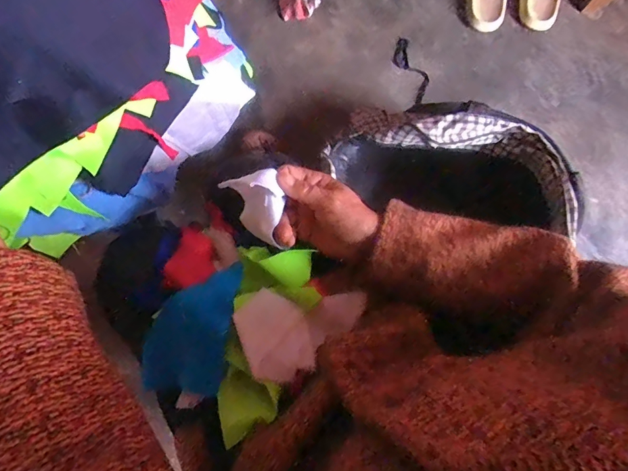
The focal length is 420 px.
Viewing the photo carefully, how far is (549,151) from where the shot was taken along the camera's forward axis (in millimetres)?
726

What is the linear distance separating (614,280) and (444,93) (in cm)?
69.8

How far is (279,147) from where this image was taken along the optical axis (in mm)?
870

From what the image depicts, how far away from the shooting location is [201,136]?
19.43 inches

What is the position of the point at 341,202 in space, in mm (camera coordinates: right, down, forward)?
(24, -32, 392)

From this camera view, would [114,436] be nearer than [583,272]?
Yes

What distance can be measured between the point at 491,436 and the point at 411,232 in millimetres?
201

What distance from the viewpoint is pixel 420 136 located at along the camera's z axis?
2.407 feet

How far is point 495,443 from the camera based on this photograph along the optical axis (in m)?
0.221

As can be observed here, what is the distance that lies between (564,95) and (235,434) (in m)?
0.995

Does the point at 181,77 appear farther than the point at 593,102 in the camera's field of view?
No

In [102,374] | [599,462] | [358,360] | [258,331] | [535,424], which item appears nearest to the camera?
[599,462]

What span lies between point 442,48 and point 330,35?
0.840ft

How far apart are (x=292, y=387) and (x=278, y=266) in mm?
111

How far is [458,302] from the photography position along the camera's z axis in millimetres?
388

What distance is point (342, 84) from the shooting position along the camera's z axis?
3.125ft

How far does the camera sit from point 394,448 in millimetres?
238

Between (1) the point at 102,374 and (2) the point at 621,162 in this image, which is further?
(2) the point at 621,162

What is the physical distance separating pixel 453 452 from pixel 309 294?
0.690ft

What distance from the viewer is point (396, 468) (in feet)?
0.739

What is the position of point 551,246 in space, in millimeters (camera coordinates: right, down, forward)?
(208, 9, 386)

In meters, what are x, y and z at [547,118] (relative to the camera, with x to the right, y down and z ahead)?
(0.513, -0.261, 0.962)

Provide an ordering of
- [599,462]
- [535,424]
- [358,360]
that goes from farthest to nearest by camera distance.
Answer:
[358,360], [535,424], [599,462]
